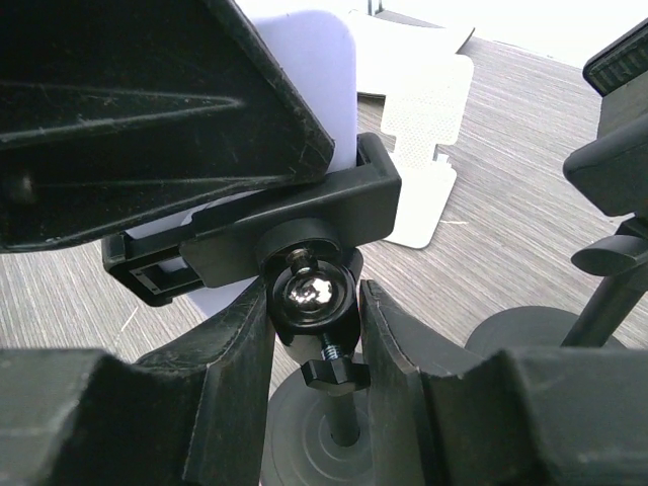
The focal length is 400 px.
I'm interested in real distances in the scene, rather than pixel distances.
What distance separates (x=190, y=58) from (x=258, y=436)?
9.2 cm

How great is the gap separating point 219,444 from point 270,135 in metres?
0.07

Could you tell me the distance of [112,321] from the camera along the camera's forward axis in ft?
1.08

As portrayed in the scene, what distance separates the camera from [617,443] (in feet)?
0.10

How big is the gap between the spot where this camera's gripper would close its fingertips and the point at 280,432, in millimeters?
147

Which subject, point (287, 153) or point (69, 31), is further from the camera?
point (287, 153)

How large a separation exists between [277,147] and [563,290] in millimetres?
286

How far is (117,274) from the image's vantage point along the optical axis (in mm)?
121

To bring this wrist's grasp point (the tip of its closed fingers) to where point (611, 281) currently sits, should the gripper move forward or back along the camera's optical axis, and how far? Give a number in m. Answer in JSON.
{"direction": "forward", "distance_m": 0.025}

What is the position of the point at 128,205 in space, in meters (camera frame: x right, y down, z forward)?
(-0.042, -0.008, 0.084)

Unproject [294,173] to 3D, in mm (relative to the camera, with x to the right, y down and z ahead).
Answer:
(-9, -19, 108)

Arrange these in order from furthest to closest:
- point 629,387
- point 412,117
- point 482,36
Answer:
point 482,36
point 412,117
point 629,387

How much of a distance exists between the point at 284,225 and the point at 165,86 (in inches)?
2.21

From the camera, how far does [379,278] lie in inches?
12.87

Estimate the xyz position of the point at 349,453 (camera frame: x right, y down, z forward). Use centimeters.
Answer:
(1.5, 12.7, 23.7)

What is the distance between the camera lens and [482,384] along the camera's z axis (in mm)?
41

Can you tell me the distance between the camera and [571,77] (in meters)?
0.50

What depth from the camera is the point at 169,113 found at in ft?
0.25

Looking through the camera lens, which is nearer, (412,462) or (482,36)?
(412,462)

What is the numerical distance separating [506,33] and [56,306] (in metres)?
0.69

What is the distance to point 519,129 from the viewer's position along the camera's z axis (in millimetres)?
437

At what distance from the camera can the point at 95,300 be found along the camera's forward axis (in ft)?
1.13

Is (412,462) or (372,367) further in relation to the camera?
(372,367)

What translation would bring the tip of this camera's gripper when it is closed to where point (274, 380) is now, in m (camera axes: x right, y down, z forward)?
(-0.033, 0.079, 0.129)

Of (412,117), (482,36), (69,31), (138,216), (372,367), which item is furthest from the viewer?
(482,36)

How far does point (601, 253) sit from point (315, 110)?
11.7cm

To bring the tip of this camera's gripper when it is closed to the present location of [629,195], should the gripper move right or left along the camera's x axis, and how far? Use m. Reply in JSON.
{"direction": "right", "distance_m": 0.092}
